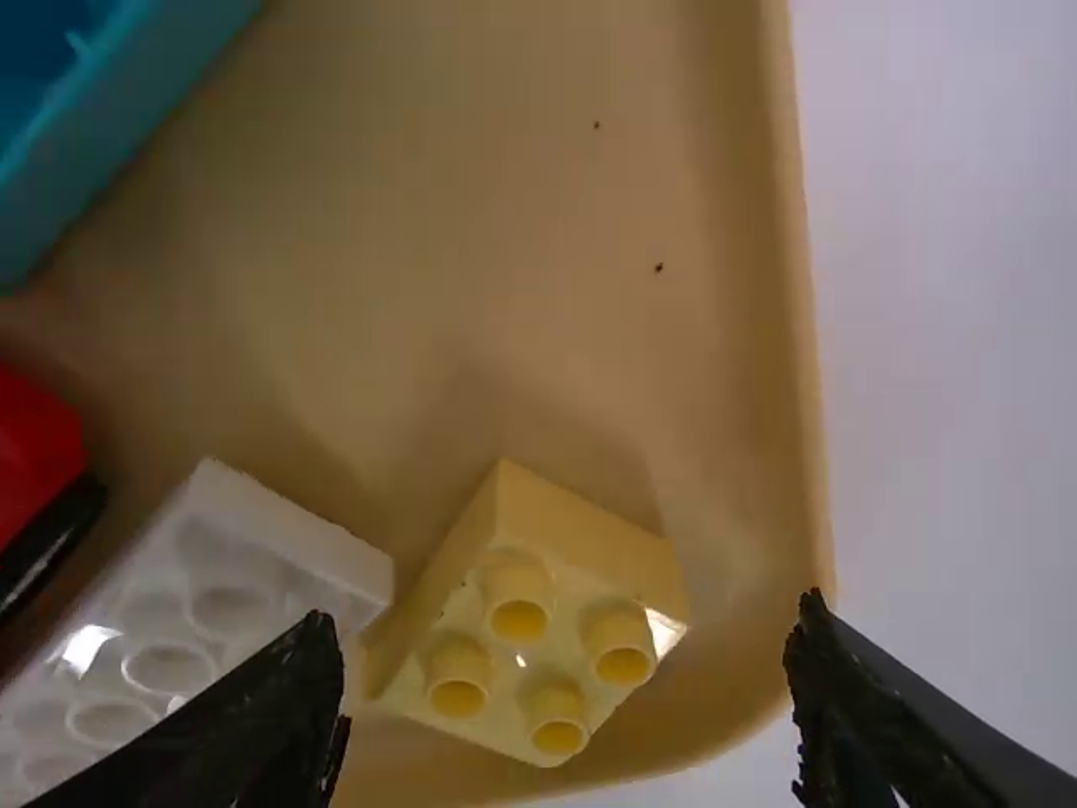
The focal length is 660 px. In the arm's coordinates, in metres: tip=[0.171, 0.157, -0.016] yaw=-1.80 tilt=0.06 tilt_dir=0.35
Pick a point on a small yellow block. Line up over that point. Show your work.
Small yellow block: pixel (566, 621)
Where the gripper would land: (556, 648)
Error right in the image: about 0.002 m
Error up in the image: about 0.005 m
Image right, in the arm's axes = (cos(yaw), sin(yaw)) = (cos(-1.80), sin(-1.80)) = (-0.227, -0.974)
Image up, in the arm's axes = (-sin(yaw), cos(yaw)) = (0.974, -0.227)
Move = error right * image right + error up * image up = 0.002 * (-0.227, -0.974) + 0.005 * (0.974, -0.227) = (0.004, -0.003) m
Target = tip + move = (0.171, 0.157) + (0.004, -0.003) = (0.175, 0.154) m
Distance to move = sqrt(0.004^2 + (-0.003)^2) = 0.005 m
Lined up before the move (within 0.02 m)? 0.005 < 0.02, so yes
